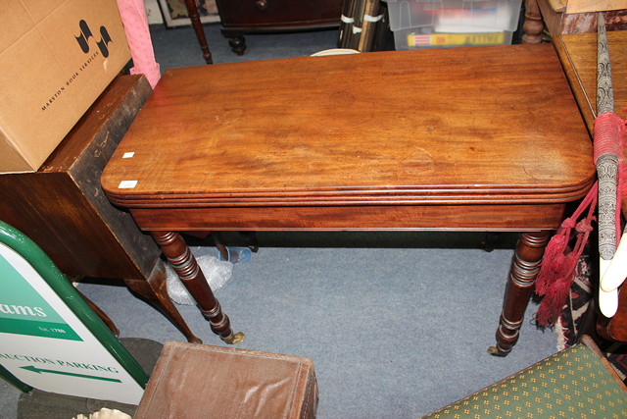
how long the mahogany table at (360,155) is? ~0.99 metres.
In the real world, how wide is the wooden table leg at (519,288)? ~0.06 metres.
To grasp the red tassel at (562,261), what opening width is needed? ~0.07 metres.
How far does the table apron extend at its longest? ~0.85 metres.
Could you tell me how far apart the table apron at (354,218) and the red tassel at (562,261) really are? ~0.43 metres.
